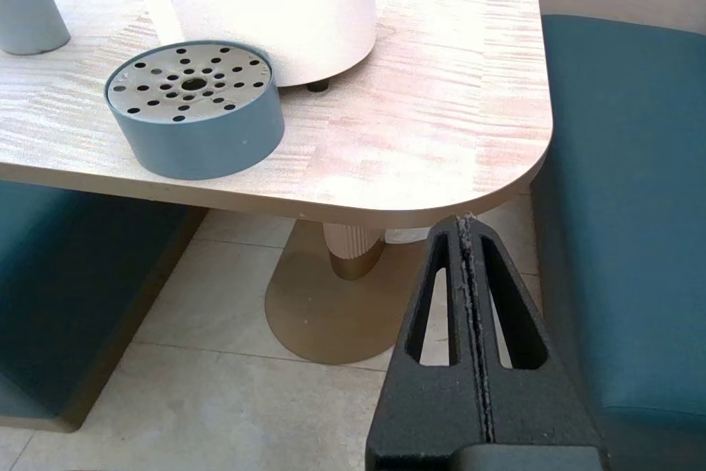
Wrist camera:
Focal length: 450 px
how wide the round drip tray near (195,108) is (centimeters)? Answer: Best guess: 11.2 centimeters.
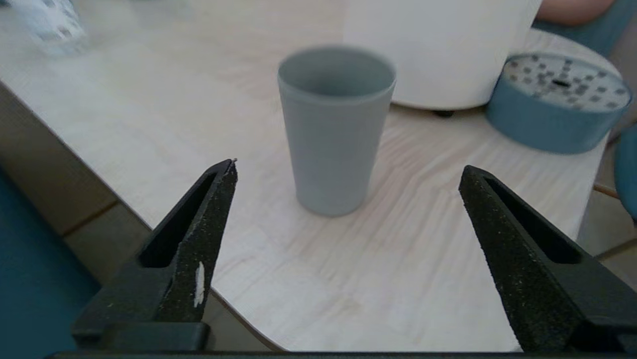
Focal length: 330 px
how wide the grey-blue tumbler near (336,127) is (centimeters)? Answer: Best guess: 7.3 centimeters.
